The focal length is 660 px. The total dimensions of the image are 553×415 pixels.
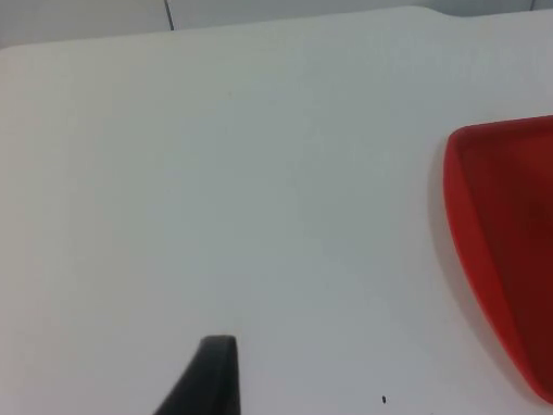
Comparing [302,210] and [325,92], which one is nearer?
[302,210]

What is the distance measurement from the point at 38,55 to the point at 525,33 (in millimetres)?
515

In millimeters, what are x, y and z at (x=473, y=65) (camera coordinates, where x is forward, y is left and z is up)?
(669, -195, 141)

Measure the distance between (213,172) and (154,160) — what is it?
0.059m

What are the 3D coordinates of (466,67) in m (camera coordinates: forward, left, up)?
(0.668, -0.188, 0.138)

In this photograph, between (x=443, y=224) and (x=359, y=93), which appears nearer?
(x=443, y=224)

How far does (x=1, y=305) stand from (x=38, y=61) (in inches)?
11.87

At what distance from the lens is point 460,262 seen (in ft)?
1.754

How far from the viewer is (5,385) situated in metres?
0.494

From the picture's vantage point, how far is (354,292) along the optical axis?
1.718 ft

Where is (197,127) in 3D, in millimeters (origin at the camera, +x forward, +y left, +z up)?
(642, 77, 78)

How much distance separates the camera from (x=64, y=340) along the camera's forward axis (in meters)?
0.513

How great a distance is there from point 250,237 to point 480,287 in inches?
7.31

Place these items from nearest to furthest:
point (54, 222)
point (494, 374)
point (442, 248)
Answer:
point (494, 374) → point (442, 248) → point (54, 222)

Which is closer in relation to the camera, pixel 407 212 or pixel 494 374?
pixel 494 374

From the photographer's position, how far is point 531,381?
1.510 feet

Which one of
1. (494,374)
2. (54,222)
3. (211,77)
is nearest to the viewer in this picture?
(494,374)

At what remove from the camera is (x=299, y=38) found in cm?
71.2

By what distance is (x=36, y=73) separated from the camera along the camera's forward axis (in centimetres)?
70.6

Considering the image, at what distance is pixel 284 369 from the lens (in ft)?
1.604

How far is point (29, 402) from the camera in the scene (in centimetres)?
48.5

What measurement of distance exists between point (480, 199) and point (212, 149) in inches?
9.55

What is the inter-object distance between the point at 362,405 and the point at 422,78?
0.338m
